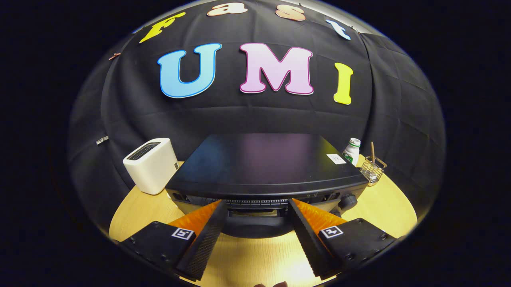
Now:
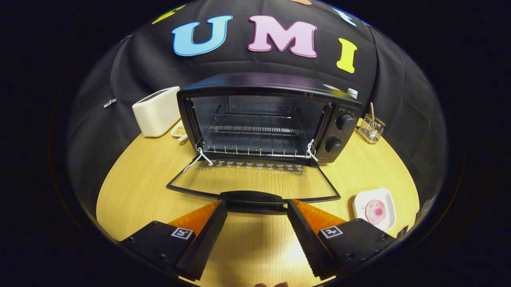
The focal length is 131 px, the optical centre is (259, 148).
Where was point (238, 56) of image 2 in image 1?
[230, 99]
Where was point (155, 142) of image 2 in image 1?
[154, 199]
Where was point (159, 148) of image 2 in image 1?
[158, 210]
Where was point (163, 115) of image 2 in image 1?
[157, 173]
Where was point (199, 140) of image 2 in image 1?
hidden
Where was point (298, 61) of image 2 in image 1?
[294, 102]
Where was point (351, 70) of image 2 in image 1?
[348, 101]
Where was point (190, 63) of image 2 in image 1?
[179, 107]
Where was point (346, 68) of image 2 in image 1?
[343, 100]
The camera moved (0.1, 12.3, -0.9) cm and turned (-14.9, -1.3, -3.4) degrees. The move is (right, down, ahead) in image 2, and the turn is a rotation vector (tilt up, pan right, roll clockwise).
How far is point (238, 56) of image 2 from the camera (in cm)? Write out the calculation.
Match in image 1: (230, 99)
Lens distortion: too large to triangulate
Depth by eye ≈ 46.3 cm
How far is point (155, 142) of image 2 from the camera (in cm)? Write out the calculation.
Match in image 1: (154, 199)
Lens distortion: too large to triangulate
Depth by eye ≈ 35.4 cm
